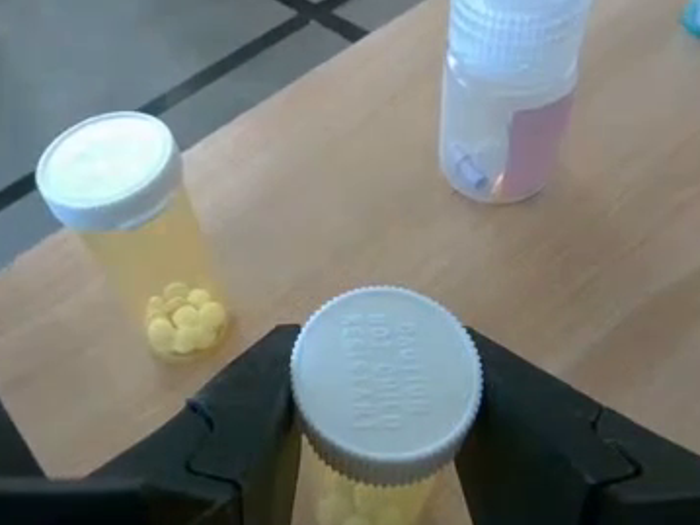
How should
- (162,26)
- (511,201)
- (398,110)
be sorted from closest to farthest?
1. (511,201)
2. (398,110)
3. (162,26)

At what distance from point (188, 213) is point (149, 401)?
0.053m

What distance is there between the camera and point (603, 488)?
6.0 cm

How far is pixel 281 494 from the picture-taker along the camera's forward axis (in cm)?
8.0

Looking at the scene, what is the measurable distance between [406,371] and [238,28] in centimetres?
206.8

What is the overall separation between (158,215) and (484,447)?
0.242 feet

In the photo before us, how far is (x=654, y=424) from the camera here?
5.62 inches

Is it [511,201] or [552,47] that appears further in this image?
[511,201]

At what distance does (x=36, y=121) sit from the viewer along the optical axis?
69.84 inches

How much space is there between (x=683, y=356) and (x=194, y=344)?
11.8 centimetres

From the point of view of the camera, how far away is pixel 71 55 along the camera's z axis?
1962 mm

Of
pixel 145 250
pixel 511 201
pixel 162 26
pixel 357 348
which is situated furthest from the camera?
pixel 162 26

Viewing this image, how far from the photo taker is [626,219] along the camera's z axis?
0.582 feet

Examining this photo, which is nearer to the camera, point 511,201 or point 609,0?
point 511,201

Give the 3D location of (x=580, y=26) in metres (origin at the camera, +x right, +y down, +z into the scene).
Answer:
(0.053, -0.055, 0.147)

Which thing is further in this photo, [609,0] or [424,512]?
[609,0]

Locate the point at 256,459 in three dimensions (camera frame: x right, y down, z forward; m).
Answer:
(-0.009, 0.019, 0.063)

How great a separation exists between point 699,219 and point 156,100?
5.874 ft

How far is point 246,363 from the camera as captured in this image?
8.8 cm

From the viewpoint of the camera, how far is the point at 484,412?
85 mm

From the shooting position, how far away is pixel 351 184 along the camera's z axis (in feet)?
0.634

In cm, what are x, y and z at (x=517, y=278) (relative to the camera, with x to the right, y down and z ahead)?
(4.4, 0.4, 16.8)
